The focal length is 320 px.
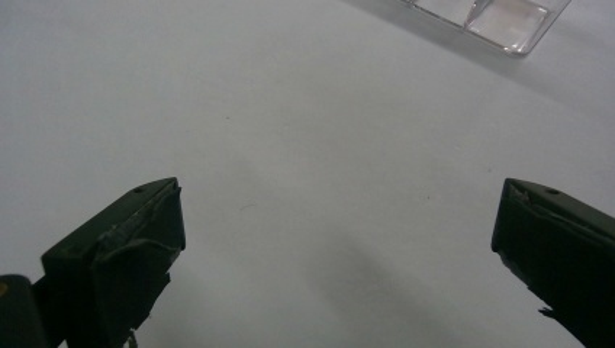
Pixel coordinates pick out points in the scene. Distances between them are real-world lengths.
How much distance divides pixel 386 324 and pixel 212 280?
0.256ft

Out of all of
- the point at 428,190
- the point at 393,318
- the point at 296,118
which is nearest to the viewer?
the point at 393,318

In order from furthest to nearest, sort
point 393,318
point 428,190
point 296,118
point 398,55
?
1. point 398,55
2. point 296,118
3. point 428,190
4. point 393,318

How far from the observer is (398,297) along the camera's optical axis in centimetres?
13.7

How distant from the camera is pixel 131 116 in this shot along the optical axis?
0.605 feet

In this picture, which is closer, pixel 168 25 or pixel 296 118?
pixel 296 118

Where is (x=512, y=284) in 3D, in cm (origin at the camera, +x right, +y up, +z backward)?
(9.1, -5.0, -13.9)

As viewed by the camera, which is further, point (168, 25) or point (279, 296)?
point (168, 25)

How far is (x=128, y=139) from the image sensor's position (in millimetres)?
177

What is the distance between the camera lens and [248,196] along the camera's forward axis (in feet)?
0.525

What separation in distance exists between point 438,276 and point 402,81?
4.52 inches

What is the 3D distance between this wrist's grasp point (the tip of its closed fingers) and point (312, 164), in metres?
0.057

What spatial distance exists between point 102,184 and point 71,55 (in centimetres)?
10.7

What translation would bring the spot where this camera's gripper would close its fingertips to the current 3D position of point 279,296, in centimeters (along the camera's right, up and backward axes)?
(-2.1, -4.7, -2.6)

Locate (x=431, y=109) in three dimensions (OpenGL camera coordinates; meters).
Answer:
(0.073, 0.037, -0.183)

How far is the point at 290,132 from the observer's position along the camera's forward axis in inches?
6.98

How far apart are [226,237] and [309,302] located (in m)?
0.049

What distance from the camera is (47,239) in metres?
0.152

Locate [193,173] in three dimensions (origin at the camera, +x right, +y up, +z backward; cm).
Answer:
(-6.0, 0.0, -16.7)

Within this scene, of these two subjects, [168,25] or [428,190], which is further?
[168,25]

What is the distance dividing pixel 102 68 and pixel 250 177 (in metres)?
0.130

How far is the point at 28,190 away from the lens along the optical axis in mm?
164

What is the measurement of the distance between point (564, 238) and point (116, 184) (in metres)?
0.183

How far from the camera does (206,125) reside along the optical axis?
0.592ft

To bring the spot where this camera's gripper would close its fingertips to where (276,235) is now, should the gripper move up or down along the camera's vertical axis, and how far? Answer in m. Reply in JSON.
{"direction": "down", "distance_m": 0.023}

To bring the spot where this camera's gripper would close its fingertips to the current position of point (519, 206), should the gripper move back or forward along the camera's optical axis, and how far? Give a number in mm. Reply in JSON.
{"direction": "back", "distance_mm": 35}

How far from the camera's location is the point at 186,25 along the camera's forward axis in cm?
22.0
